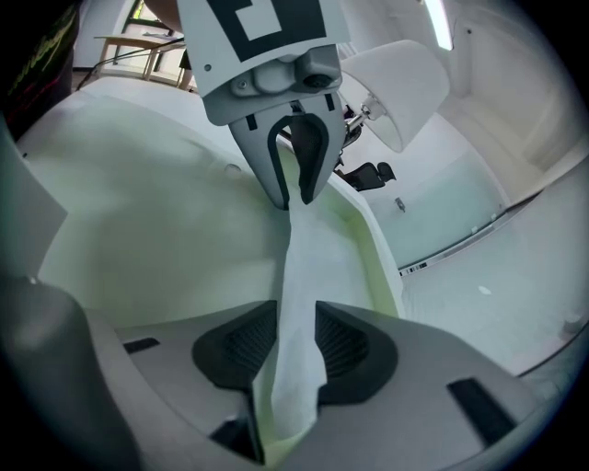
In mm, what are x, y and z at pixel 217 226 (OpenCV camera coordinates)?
(-79, -5, 130)

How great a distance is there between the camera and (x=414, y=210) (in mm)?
1480

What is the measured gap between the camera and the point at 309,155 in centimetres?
13.5

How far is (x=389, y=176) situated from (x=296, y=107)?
1837 mm

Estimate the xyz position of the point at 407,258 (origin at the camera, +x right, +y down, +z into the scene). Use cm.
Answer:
(144.5, 35.4, 149.1)

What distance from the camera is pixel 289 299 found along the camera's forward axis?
0.470ft

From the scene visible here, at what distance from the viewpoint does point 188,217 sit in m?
0.122

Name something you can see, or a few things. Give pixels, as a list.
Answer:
- sheet (299, 258)

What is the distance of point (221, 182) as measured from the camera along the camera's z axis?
154 millimetres

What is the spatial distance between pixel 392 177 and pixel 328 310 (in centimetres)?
190.1

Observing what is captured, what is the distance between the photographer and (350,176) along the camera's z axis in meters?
1.663

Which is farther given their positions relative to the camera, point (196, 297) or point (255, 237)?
point (255, 237)

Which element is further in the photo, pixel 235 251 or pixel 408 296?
pixel 408 296

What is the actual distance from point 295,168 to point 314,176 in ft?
0.277

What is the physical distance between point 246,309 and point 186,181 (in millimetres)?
151

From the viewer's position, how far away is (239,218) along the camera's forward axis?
0.151 meters

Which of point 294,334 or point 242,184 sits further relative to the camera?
point 242,184

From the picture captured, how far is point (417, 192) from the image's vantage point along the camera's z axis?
57.60 inches
